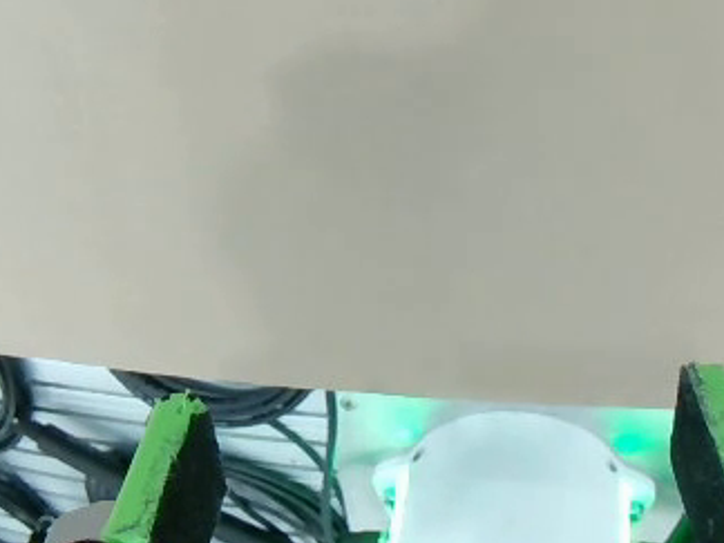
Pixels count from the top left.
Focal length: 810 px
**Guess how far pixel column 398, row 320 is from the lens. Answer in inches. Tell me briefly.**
The camera is separated from pixel column 398, row 320 by 10.9 in.

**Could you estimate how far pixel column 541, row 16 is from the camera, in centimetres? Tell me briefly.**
The depth of pixel column 541, row 16 is 20.2 cm.

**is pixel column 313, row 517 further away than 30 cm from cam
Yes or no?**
yes

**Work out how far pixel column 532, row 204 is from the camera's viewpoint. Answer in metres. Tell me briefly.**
The z-distance from the camera to pixel column 532, row 204 is 0.238 m.

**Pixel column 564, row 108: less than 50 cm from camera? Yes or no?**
yes

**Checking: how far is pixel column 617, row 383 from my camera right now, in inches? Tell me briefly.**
The camera sees pixel column 617, row 383 at a depth of 10.8 in.

